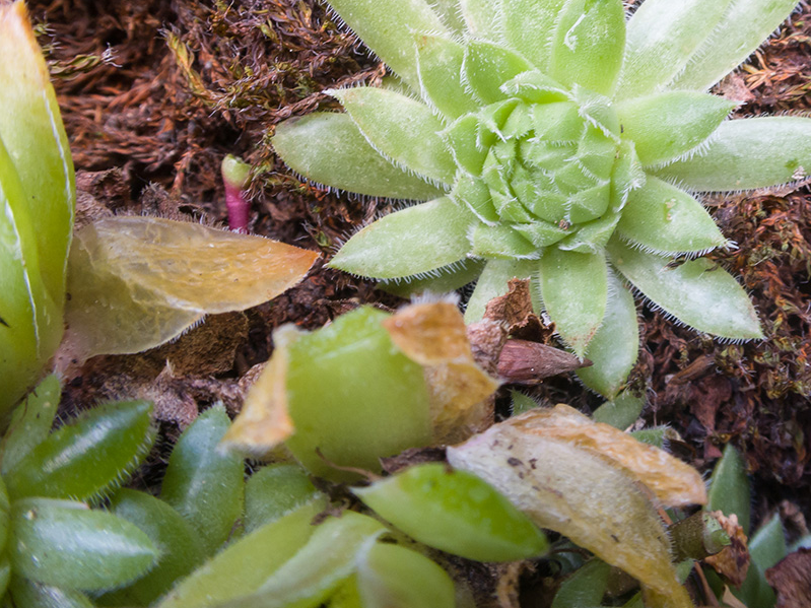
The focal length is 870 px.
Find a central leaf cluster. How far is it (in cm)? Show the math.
Position in the image: (547, 176)
Opposite edges: (470, 209), (628, 142)
Apparent span = sqrt((628 - 470)^2 + (209 - 142)^2) = 172 px
True span ≈ 1.2 cm
Depth = focal length * true span / apparent span = 870 * 1.2 / 172 = 6.1 cm
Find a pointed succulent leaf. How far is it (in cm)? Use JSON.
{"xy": [27, 128], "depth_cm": 5.4}
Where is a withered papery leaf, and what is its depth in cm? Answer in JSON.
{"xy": [590, 511], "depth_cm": 4.7}
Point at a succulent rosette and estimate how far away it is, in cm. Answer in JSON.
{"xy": [550, 93], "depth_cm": 6.0}
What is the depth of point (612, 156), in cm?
5.9
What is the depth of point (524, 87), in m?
0.060
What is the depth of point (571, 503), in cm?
4.7
